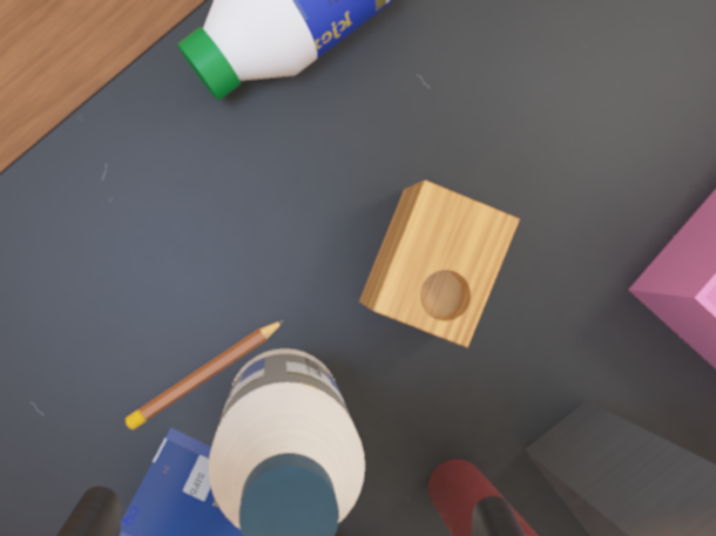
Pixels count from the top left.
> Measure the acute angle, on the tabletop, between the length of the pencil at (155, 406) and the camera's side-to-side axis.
Roughly 34°.
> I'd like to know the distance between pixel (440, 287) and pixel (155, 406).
Roughly 15 centimetres.
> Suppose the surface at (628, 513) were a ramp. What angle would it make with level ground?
Roughly 90°.
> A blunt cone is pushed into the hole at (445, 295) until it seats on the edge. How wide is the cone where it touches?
Roughly 2 centimetres.
